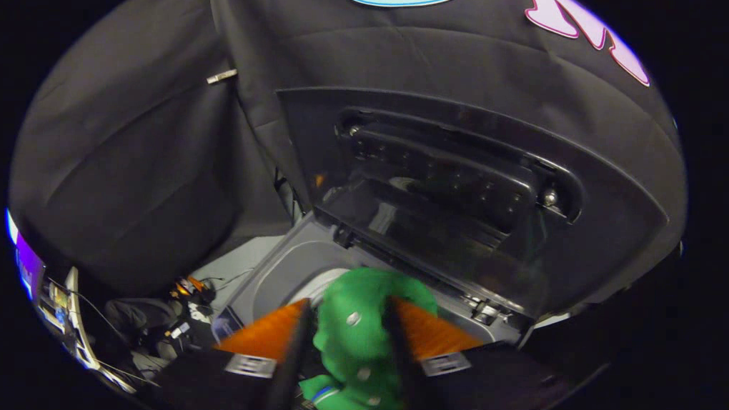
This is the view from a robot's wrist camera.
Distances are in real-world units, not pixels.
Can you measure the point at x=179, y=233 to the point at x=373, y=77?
1.052 m.
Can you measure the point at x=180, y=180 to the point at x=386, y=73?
0.850 m.
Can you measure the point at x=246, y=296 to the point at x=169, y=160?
0.735 m.
